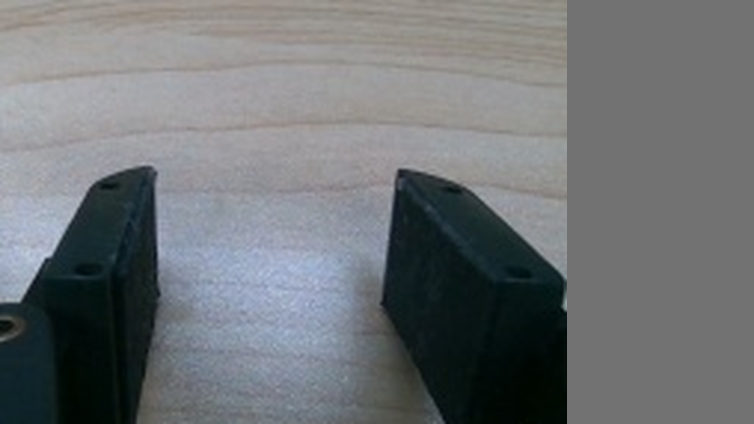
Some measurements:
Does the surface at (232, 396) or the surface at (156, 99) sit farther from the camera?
the surface at (156, 99)

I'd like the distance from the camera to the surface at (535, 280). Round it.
approx. 7 centimetres

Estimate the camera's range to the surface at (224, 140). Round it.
approx. 12 centimetres

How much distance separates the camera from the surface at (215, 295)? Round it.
approx. 11 centimetres

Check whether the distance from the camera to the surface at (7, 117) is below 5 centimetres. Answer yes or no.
no

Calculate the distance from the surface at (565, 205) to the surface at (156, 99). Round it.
approx. 8 centimetres

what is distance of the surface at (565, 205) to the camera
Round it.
approx. 13 centimetres

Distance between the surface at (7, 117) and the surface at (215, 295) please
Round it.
approx. 6 centimetres

